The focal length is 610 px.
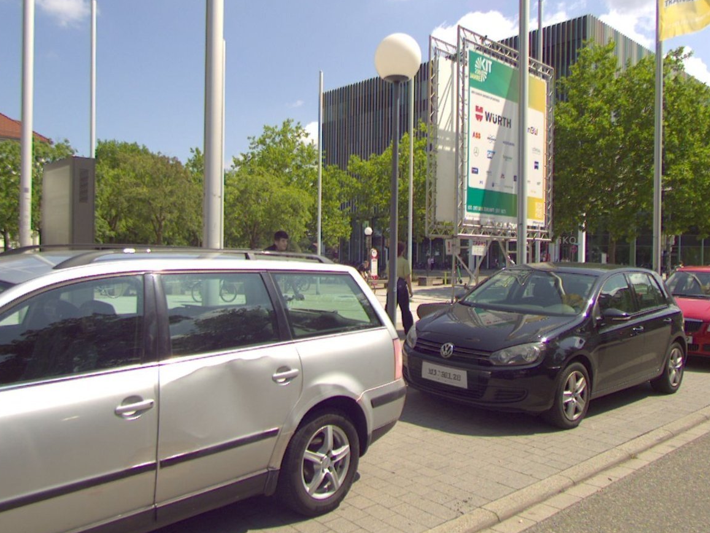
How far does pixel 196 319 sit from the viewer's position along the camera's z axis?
4.11m

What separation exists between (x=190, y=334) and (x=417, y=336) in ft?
9.21

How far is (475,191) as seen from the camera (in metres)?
11.3

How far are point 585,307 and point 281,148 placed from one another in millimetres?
42009

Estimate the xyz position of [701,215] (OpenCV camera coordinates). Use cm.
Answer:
(1640, -235, 3074)

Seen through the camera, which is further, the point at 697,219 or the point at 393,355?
the point at 697,219

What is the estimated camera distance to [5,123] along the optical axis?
5270 cm

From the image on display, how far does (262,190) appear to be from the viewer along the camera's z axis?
3236cm

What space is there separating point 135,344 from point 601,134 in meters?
28.6

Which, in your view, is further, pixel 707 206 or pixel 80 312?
pixel 707 206

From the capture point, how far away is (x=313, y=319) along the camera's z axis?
15.1 metres

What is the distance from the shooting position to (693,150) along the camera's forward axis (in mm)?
28296

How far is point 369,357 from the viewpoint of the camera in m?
8.85

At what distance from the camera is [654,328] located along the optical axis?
22.6 feet

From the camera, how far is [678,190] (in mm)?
27061

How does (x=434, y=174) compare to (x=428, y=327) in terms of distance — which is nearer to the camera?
(x=428, y=327)

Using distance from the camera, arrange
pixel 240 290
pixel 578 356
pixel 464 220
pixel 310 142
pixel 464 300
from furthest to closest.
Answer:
pixel 310 142
pixel 240 290
pixel 464 220
pixel 464 300
pixel 578 356

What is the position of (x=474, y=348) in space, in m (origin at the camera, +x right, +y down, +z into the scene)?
(1.07, 0.72, 5.71)

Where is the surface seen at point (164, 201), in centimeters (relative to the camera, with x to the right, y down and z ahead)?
(-840, -275, 2616)

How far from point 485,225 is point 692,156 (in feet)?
68.7

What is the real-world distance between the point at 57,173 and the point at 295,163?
26.3m

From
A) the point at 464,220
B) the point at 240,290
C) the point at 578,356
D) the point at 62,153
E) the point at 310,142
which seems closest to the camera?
the point at 578,356

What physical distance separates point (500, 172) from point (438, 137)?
4.64 feet
